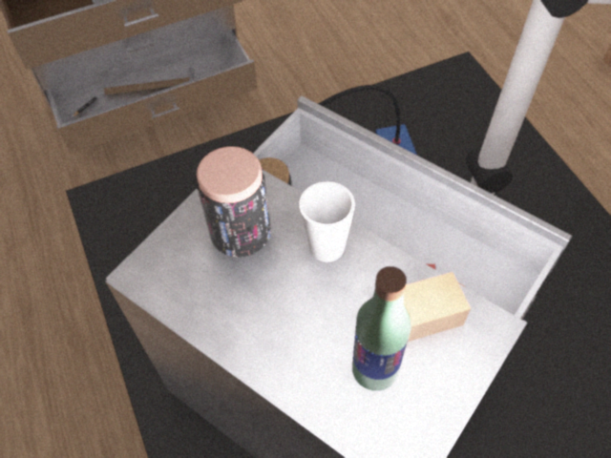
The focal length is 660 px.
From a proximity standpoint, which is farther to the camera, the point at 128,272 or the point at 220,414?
the point at 220,414

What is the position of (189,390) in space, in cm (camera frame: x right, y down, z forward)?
(-19.8, 27.6, 111.9)

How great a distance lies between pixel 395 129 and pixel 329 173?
1.348ft

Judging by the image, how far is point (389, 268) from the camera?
2.100 feet

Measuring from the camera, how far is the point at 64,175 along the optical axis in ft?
7.991

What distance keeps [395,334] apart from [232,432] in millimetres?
574

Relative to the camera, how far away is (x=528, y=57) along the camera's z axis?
1.092m

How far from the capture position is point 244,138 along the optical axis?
5.307 feet

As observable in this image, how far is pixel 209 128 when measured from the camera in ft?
8.354

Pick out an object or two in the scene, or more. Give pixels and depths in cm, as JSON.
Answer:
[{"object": "bottle", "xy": [382, 332], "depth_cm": 68.2}, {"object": "cup", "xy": [326, 211], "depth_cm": 90.0}, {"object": "block", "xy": [435, 305], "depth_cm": 81.9}, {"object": "jar", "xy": [234, 200], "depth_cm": 80.9}]

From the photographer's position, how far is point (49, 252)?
7.387ft

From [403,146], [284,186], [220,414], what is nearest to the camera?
[284,186]

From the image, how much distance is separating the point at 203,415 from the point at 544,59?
869mm

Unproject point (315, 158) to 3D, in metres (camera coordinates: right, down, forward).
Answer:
(0.018, -0.123, 1.150)

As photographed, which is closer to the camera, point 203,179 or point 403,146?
point 203,179

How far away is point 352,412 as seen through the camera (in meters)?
0.796

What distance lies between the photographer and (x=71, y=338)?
207.4 centimetres

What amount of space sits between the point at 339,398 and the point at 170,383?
0.483m
